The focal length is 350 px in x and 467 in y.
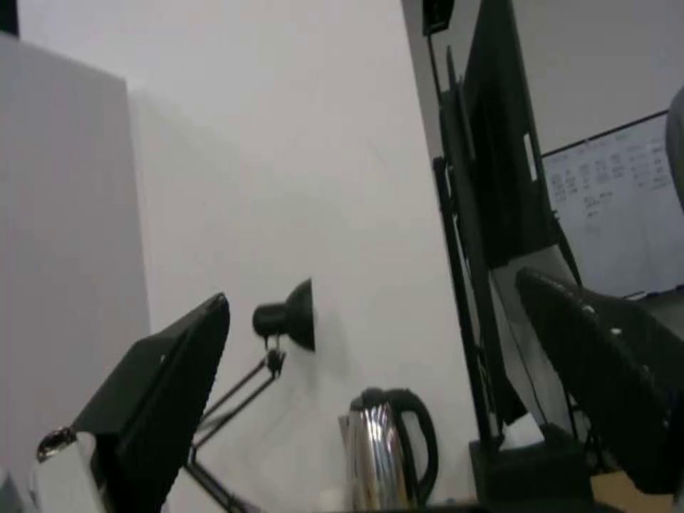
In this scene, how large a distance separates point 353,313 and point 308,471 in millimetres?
324

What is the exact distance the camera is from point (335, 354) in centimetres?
88.4

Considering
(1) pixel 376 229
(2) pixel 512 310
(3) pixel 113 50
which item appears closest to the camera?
(1) pixel 376 229

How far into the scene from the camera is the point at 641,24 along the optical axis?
8.669 feet

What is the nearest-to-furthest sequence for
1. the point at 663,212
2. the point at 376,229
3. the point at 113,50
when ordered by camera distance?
the point at 376,229 → the point at 113,50 → the point at 663,212

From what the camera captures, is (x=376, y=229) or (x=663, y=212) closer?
(x=376, y=229)

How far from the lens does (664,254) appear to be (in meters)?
2.35

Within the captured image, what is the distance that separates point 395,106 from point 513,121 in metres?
0.28

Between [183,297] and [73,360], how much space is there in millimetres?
273

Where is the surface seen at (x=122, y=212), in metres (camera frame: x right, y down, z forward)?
(-0.608, -0.100, 0.941)

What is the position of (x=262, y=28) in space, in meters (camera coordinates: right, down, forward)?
(-0.228, -0.497, 0.976)

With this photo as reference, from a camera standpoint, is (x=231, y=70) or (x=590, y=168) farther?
(x=590, y=168)

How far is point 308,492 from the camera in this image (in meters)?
0.88

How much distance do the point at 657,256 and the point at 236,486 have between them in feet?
9.48

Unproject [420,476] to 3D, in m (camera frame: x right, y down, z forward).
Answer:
(0.181, 0.375, 0.799)

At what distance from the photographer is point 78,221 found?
833 mm

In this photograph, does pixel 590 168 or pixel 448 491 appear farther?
pixel 590 168

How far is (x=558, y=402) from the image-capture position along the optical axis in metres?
2.71

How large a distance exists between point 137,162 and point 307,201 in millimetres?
540

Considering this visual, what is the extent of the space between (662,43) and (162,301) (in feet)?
11.81

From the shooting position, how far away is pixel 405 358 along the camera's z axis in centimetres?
85.0

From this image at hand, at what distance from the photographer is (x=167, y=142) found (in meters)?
1.01

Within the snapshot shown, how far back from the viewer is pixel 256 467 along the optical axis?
90.7 cm
